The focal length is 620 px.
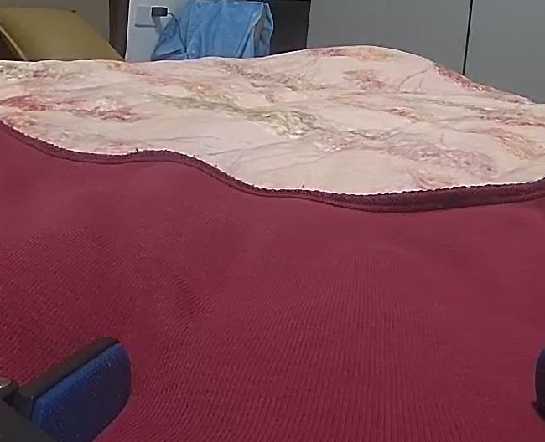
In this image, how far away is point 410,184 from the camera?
0.419 m

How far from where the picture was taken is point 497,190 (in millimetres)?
292

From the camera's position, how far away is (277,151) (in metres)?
0.511

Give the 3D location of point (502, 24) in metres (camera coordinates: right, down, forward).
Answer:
(1.037, -0.897, 2.612)

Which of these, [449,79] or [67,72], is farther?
[449,79]

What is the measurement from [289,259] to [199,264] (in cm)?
3.4

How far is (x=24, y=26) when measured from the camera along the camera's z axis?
167.6 cm

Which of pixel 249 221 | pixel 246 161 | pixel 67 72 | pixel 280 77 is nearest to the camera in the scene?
pixel 249 221

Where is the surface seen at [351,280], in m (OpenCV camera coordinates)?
(0.027, 0.020, 0.215)

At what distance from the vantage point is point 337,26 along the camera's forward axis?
9.770 ft

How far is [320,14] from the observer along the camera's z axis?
3006 millimetres

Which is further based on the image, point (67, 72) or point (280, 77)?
point (280, 77)

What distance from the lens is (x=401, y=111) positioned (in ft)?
3.104

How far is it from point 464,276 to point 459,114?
844mm

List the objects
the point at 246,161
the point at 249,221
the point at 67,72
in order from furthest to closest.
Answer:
the point at 67,72
the point at 246,161
the point at 249,221

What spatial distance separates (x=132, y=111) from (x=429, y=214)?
38.1cm

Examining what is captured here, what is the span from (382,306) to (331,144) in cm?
37.7

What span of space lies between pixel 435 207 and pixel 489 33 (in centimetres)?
266.0

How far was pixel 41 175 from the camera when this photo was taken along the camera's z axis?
295 millimetres

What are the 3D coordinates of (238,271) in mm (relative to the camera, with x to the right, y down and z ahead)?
(-12, 17, 214)

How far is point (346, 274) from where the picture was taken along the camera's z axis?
221 millimetres

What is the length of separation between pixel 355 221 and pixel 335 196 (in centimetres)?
2.9
